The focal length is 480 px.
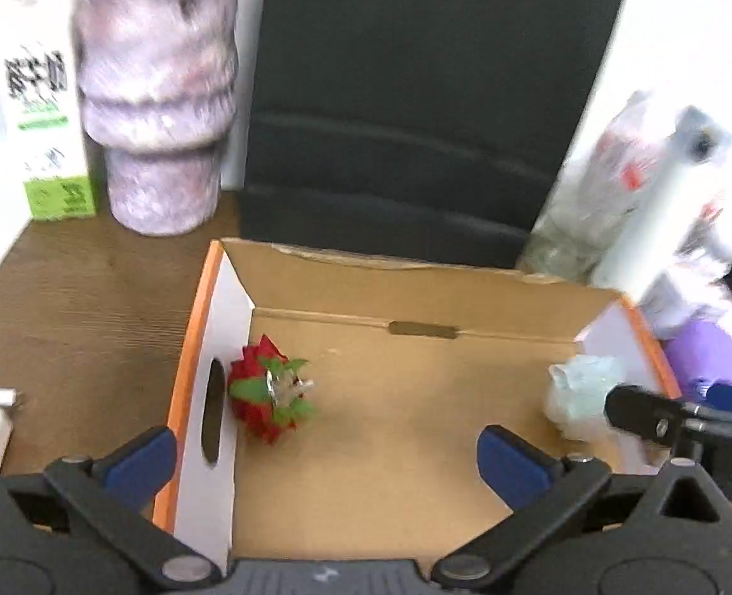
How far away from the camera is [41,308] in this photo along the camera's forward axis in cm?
31.5

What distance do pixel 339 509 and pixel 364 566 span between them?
21.9cm

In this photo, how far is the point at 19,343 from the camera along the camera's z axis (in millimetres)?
287

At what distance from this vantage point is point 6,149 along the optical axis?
424 millimetres

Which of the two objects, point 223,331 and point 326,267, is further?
point 326,267

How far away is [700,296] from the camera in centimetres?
40.9

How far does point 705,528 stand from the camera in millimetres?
57

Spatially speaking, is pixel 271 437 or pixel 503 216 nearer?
pixel 271 437

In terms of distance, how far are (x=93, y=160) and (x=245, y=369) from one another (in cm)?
26.6

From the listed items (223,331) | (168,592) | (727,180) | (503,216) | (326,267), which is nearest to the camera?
(168,592)

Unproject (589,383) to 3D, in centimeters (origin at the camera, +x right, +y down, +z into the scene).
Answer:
(15.9, 5.9, 30.7)

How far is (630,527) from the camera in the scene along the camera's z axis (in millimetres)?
63

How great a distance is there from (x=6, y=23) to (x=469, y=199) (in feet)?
1.38

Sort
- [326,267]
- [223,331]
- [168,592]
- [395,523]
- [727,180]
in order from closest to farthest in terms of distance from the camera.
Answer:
[168,592] < [395,523] < [223,331] < [326,267] < [727,180]

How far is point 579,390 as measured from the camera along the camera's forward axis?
30.6 centimetres

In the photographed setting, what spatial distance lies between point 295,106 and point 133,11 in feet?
0.46

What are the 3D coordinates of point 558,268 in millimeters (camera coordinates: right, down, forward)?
(200, -30, 463)

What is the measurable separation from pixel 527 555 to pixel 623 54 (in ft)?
1.63

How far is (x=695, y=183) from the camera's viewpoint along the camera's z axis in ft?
1.12

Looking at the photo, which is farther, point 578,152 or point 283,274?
point 578,152

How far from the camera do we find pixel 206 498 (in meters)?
0.21

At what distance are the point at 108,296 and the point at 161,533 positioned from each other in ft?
1.07

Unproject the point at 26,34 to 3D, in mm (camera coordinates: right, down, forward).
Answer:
(-262, -214, 261)
